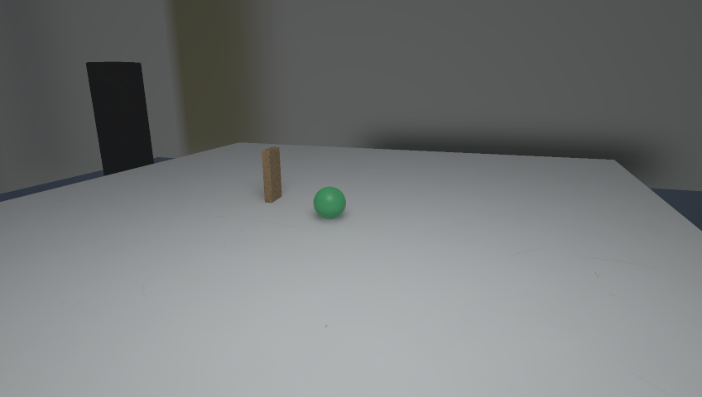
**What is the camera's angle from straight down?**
about 74°

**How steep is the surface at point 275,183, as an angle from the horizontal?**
about 90°

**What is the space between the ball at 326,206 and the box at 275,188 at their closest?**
about 0.096m

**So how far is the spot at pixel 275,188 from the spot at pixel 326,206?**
about 0.138m

